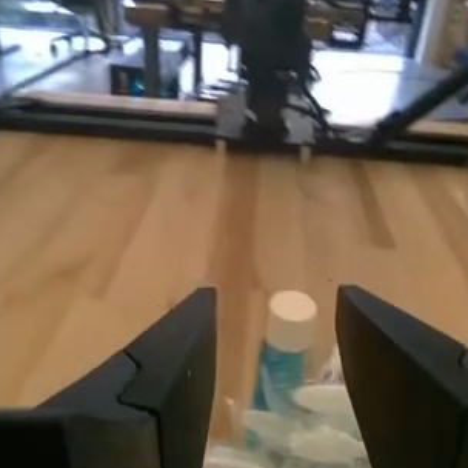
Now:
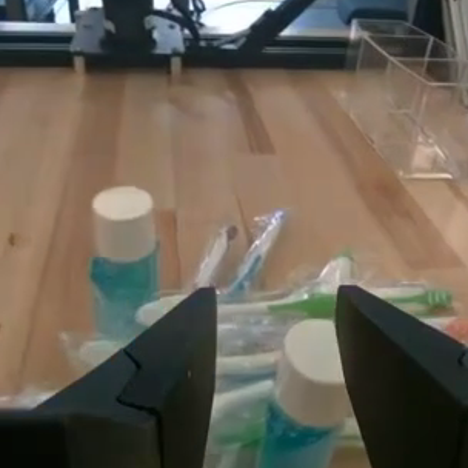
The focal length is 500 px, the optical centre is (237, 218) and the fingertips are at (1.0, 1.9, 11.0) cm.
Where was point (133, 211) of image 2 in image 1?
[301, 314]
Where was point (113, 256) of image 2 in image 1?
[278, 344]
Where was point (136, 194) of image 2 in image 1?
[300, 296]
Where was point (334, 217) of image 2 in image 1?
[450, 319]
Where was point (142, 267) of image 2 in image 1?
[299, 356]
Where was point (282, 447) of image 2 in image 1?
out of view
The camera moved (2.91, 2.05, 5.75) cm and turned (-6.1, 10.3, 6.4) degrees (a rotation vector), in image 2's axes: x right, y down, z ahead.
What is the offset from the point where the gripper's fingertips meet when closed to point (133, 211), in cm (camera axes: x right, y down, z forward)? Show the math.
In image 1: (301, 314)
Lens distortion: small
Corrected for the turn = (301, 314) rotated by (6.1, -10.3, -6.4) degrees = (218, 257)
Parallax in x = 218 - 133 = 85 px
Pixels from centre = 218 - 237 = -19 px
Depth = (focal length * move right - pixels from centre * move ahead) / parallax = (500 * 2.91 - (-19) * 5.75) / 85 = (1455 - (-109.25)) / 85 = 1564.25 / 85 = 18.4 cm
Right of the camera = (x - centre x) * depth / focal length = (133 - 237) * 18.4 / 500 = -3.8 cm
Down from the camera = (y - centre y) * depth / focal length = (211 - 218) * 18.4 / 500 = -0.3 cm
Offset = (right, down, depth) - fingertips = (-3.8, -0.3, 18.4) - (1.0, 1.9, 11.0) = (-4.8, -2.2, 7.4) cm
Would the fingertips close on that exact spot? no
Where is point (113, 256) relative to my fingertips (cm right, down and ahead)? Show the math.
In image 1: (278, 344)
Lens distortion: small
Corrected for the turn = (278, 344) rotated by (6.1, -10.3, -6.4) degrees = (199, 288)
Parallax in x = 199 - 113 = 86 px
Pixels from centre = 199 - 237 = -38 px
Depth = (focal length * move right - pixels from centre * move ahead) / parallax = (500 * 2.91 - (-38) * 5.75) / 86 = (1455 - (-218.5)) / 86 = 1673.5 / 86 = 19.5 cm
Right of the camera = (x - centre x) * depth / focal length = (113 - 237) * 19.5 / 500 = -4.8 cm
Down from the camera = (y - centre y) * depth / focal length = (256 - 218) * 19.5 / 500 = 1.5 cm
Offset = (right, down, depth) - fingertips = (-4.8, 1.5, 19.5) - (1.0, 1.9, 11.0) = (-5.8, -0.4, 8.5) cm
Would the fingertips close on that exact spot? no
